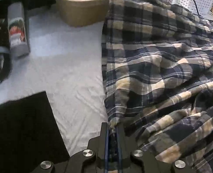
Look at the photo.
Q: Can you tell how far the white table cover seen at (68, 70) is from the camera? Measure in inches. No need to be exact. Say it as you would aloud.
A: seven inches
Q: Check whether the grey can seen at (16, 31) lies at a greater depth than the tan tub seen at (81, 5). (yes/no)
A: no
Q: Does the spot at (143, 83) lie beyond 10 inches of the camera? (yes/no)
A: no
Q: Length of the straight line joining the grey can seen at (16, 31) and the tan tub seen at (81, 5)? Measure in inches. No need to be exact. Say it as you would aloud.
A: four inches
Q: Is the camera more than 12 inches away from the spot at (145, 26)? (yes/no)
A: no
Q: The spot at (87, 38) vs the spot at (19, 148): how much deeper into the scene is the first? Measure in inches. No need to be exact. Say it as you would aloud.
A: four inches
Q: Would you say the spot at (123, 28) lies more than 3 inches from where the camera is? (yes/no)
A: yes
